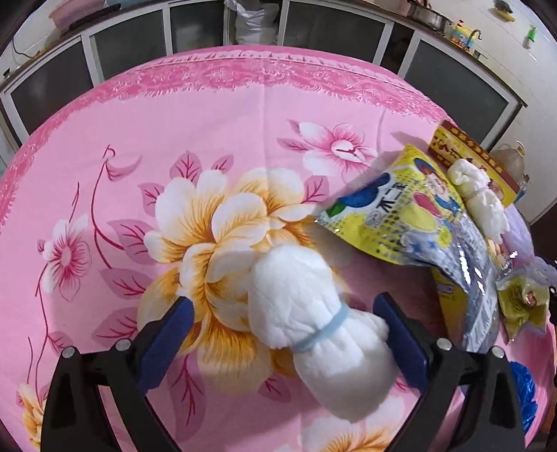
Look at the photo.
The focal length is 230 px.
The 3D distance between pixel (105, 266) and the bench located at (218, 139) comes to 129 millimeters.
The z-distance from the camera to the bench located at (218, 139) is 172 millimeters.
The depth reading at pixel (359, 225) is 118 millimeters.
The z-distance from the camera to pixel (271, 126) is 193 millimeters.
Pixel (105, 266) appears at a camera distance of 110 millimeters.
